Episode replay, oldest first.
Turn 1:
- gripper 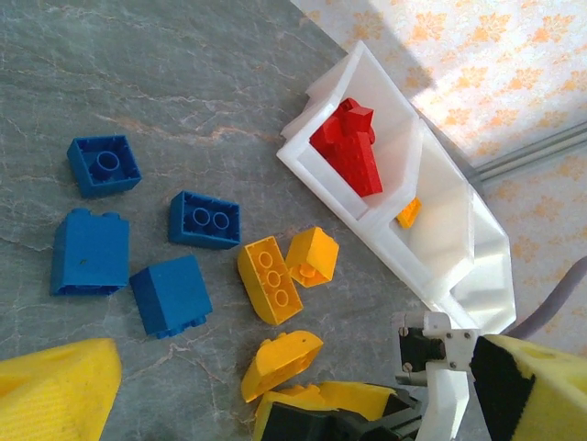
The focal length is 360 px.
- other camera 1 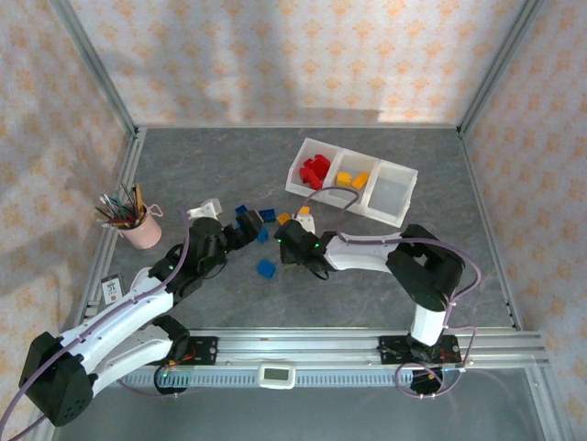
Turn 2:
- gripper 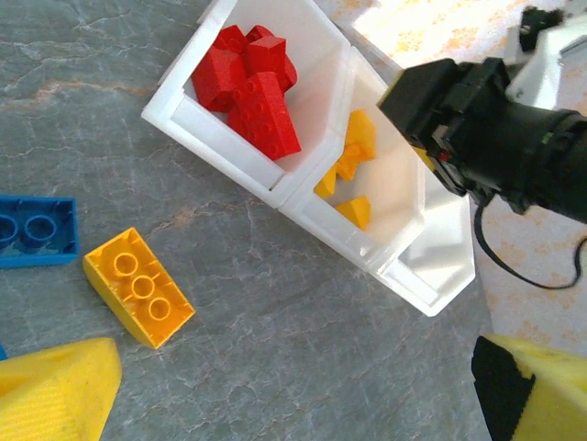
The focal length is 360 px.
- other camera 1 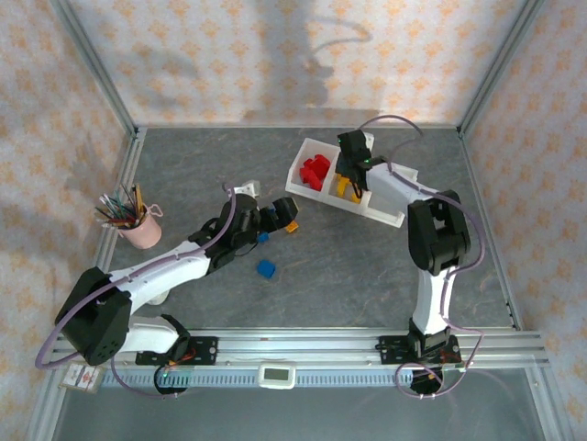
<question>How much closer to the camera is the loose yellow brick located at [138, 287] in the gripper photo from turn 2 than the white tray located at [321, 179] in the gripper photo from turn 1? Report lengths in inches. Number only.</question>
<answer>5.3</answer>
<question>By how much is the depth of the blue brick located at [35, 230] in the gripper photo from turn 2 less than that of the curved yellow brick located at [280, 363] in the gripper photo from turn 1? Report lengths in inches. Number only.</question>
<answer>2.4</answer>
